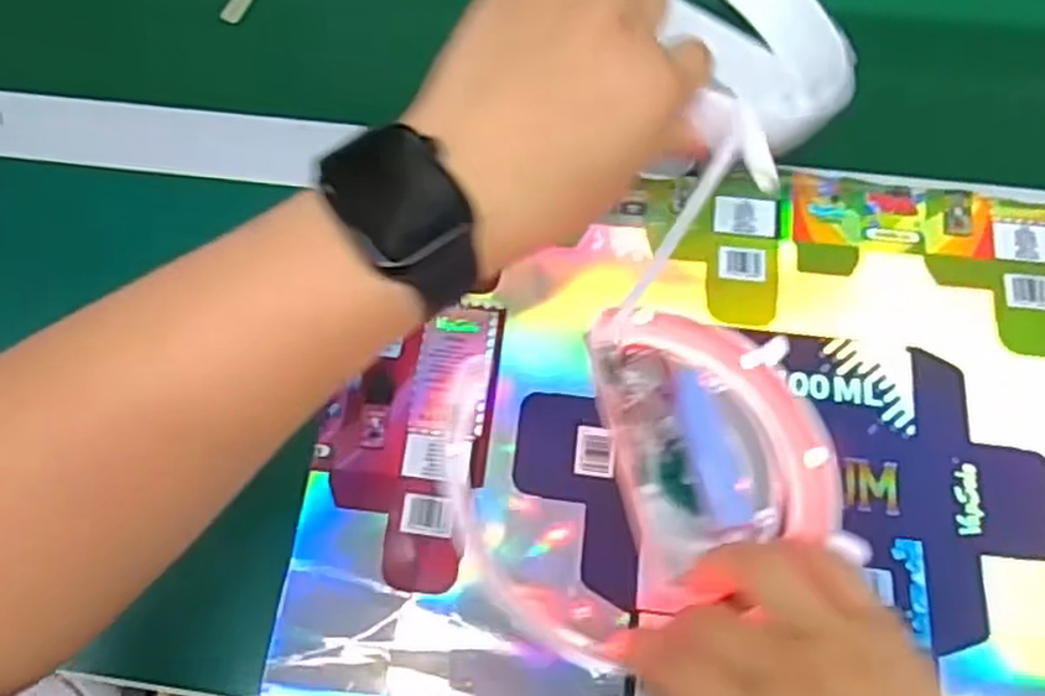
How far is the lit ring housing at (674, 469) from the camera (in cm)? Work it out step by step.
Edge pixels: (469, 560), (805, 399)
Real size ≈ 15.8 cm
Apparent size = √((805 - 469)² + (560 - 399)²) = 373 px
Focal length ≈ 840 px
Distance from the camera = focal length × real size / apparent size = 840 × 15.8 / 373 = 35.6 cm
